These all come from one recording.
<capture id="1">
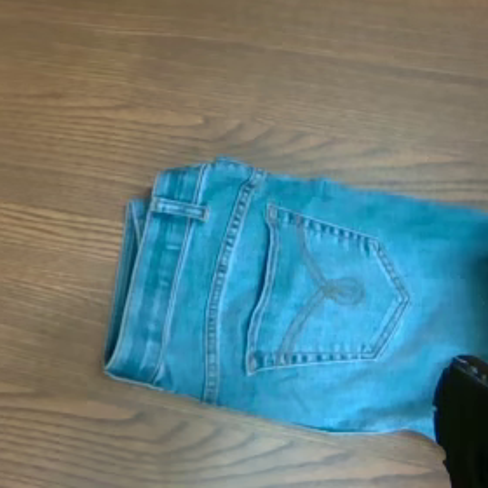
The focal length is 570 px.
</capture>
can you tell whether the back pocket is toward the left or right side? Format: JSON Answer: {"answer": "right"}
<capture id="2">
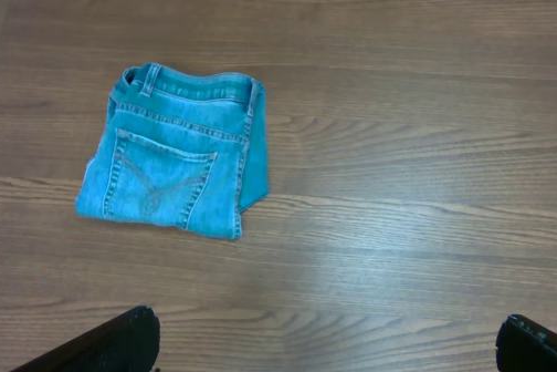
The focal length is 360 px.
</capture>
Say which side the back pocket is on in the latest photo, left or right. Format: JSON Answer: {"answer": "left"}
